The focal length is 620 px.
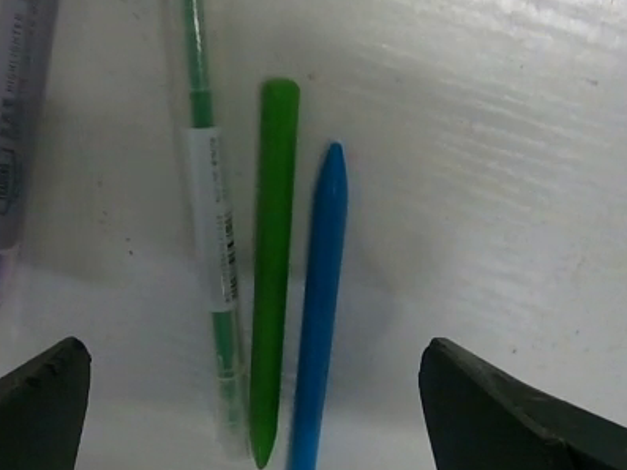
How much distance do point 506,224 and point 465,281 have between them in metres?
0.02

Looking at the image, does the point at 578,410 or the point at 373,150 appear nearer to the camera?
the point at 578,410

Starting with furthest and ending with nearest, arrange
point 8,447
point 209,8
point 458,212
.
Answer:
point 458,212
point 209,8
point 8,447

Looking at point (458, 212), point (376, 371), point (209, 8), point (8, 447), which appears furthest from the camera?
point (376, 371)

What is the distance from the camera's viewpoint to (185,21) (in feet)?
0.44

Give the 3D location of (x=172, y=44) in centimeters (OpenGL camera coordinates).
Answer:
(-3.1, 4.2, -13.6)

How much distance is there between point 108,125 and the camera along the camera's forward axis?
0.14m

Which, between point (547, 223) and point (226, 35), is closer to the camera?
point (226, 35)

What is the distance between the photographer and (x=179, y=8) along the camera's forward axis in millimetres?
133

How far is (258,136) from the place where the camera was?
14.5cm

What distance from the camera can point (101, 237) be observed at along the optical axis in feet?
0.51

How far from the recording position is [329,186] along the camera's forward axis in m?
0.15

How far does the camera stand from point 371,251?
0.522 ft

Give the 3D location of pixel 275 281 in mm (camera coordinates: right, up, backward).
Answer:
(-10, -12, -161)

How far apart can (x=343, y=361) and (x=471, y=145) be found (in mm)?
68

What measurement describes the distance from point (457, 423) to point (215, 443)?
92mm

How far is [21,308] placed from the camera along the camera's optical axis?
0.542 feet

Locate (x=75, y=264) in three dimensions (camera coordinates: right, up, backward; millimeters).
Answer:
(-63, -8, -160)

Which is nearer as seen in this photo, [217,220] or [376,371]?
[217,220]

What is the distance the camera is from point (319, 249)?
157 mm

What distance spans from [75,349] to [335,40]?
0.09 meters

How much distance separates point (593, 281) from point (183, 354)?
0.361ft

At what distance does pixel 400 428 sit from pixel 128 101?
0.12m
